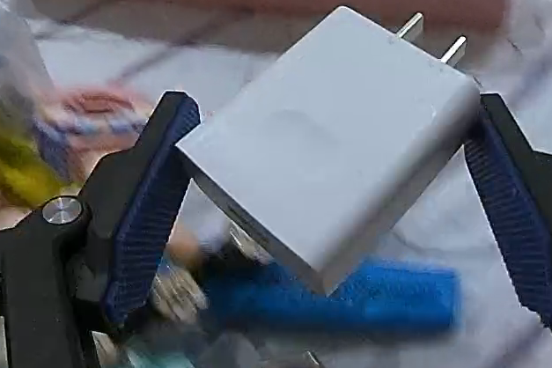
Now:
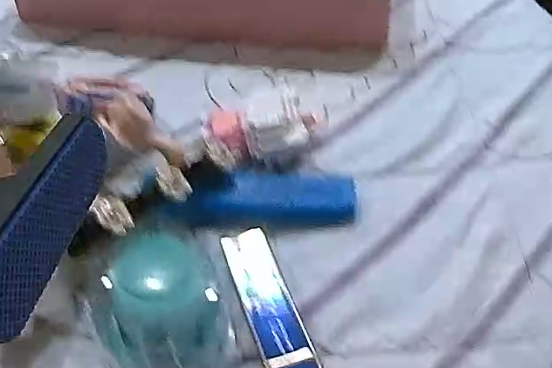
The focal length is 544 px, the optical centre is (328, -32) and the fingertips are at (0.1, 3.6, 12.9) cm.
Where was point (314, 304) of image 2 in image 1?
out of view
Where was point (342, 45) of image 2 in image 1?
[444, 23]
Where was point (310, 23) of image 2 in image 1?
out of view
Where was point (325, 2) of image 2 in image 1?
out of view
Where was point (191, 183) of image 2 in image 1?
[207, 290]
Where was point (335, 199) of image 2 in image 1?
[426, 304]
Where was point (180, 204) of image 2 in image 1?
[189, 322]
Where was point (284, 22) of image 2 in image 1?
out of view
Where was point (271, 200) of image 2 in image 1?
[330, 303]
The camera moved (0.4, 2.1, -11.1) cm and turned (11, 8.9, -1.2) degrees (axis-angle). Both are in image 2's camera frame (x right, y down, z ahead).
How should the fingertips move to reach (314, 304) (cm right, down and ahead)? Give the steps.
In image 1: out of view, so can't triangulate
Estimated depth ≈ 18.8 cm
Right of the camera ≈ -0.6 cm
Down from the camera ≈ 13.5 cm
From the fingertips = (right, down, depth) − fingertips = (-0.6, 13.5, 18.8) − (0.1, 3.6, 12.9) = (-0.7, 9.9, 5.9) cm
Between the fingers? no
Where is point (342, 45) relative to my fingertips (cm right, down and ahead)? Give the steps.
In image 1: (444, 23)
Lens distortion: small
Corrected for the turn = (444, 23) rotated by (-11, -8.9, 1.2) degrees = (358, 131)
Parallax in y = 131 − 45 = 86 px
Pixels from centre = 131 − (-32) = 163 px
Depth = (focal length × move down − pixels from centre × move ahead) ÷ parallax = (544 × 2.1 − 163 × (-11.1)) ÷ 86 = (1142.4 − (-1809.3)) ÷ 86 = 2951.7 ÷ 86 = 34.3 cm
Right of the camera = (x − centre x) × depth ÷ focal length = (342 − 328) × 34.3 ÷ 544 = 0.9 cm
Down from the camera = (y − centre y) × depth ÷ focal length = (45 − (-32)) × 34.3 ÷ 544 = 4.9 cm
From the fingertips = (right, down, depth) − fingertips = (0.9, 4.9, 34.3) − (0.1, 3.6, 12.9) = (0.8, 1.3, 21.4) cm
Between the fingers? no
